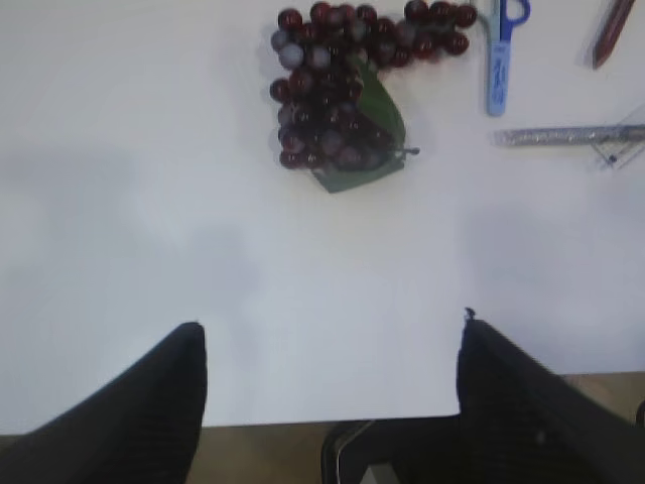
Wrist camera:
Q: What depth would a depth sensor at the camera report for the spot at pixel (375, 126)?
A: It's about 31.9 centimetres away.
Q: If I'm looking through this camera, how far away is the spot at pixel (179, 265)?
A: 37.2 centimetres from the camera.
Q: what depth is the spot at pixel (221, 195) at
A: Close to 38.5 centimetres.
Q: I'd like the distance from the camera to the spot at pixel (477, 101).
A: Close to 41.0 centimetres.
